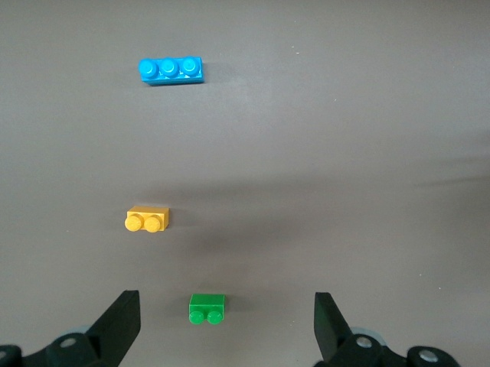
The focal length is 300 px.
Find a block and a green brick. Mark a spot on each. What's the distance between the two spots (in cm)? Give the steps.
Block: at (169, 70), depth ~ 44.6 cm
Green brick: at (204, 306), depth ~ 53.6 cm
Gap across the image ~ 39.4 cm
Depth gap = 53.6 - 44.6 = 9.0 cm
Total distance = sqrt(gap across the image**2 + depth gap**2) = sqrt(39.4**2 + 9.0**2) = 40.4 cm
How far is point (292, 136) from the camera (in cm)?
52.2
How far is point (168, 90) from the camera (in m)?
0.498
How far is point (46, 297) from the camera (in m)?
0.558
